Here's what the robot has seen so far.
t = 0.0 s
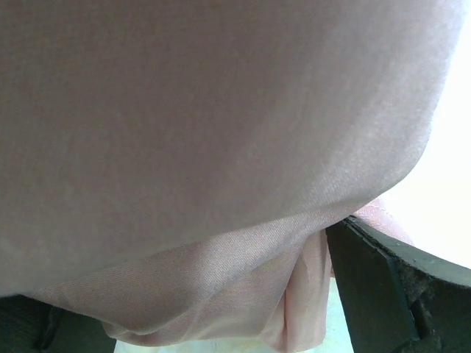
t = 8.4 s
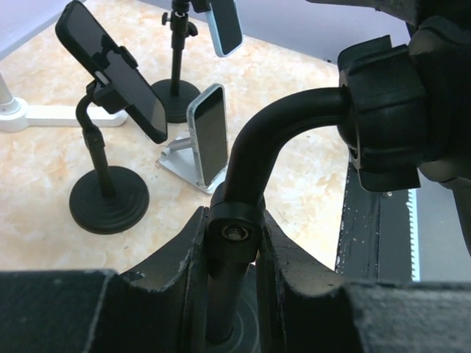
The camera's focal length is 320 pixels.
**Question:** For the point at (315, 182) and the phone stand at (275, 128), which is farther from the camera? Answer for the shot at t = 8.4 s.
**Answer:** point at (315, 182)

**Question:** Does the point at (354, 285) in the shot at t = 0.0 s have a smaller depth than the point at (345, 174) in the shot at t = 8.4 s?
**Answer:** yes

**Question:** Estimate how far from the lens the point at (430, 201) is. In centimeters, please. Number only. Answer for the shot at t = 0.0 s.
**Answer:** 22.6

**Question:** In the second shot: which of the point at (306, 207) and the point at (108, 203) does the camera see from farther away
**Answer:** point at (306, 207)

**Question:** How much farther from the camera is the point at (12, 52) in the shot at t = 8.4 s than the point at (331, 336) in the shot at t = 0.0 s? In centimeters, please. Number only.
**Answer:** 46.5

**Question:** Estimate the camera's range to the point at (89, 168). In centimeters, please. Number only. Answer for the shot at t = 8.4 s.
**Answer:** 50.2

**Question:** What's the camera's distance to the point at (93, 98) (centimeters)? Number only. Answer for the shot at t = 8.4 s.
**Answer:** 31.5

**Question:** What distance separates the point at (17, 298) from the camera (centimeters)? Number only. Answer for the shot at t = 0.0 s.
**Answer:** 6.4

